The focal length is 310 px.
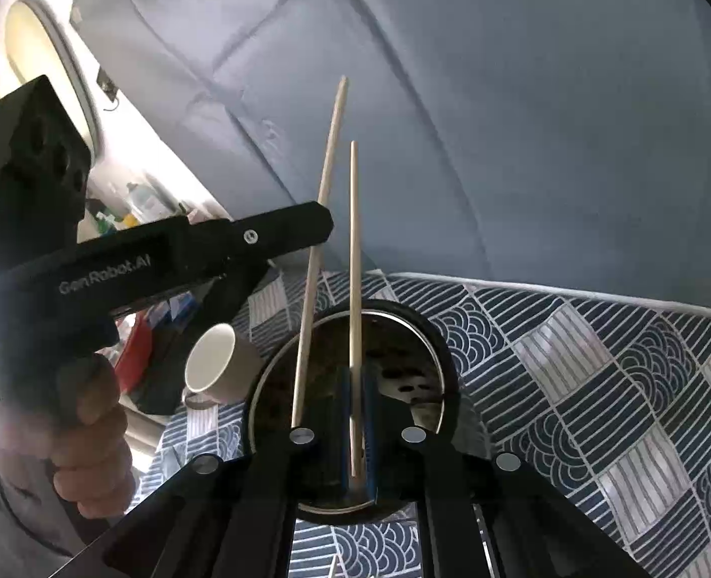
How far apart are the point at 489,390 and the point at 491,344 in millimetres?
46

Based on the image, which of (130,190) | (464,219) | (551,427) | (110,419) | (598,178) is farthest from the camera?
(130,190)

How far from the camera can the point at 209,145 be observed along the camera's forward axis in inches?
12.95

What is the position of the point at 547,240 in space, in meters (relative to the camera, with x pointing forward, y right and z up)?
(0.222, 0.161, 0.042)

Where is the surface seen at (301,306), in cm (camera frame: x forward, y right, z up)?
(44.0, -7.8, -2.5)

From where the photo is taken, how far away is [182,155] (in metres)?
0.376

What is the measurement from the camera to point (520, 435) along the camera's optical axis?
0.673 ft

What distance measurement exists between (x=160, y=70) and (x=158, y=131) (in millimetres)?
133

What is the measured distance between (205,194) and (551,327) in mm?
513

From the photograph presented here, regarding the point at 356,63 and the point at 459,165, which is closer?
the point at 356,63

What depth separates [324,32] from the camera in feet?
0.512

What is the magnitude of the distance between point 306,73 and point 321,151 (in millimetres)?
80

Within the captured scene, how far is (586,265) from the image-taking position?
0.216 m

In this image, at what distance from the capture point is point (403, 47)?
5.82 inches

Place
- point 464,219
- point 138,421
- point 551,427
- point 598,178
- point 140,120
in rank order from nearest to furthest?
point 598,178 < point 551,427 < point 464,219 < point 140,120 < point 138,421

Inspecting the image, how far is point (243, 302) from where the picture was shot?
523mm

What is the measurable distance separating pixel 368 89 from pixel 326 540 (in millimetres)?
374

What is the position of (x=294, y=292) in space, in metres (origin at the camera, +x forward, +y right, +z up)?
(0.468, -0.093, -0.006)

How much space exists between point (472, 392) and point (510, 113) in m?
0.224

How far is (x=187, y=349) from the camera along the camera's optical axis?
1.469ft

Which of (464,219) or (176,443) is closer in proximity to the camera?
(464,219)

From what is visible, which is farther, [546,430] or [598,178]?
[546,430]

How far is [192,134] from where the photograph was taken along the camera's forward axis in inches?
12.68
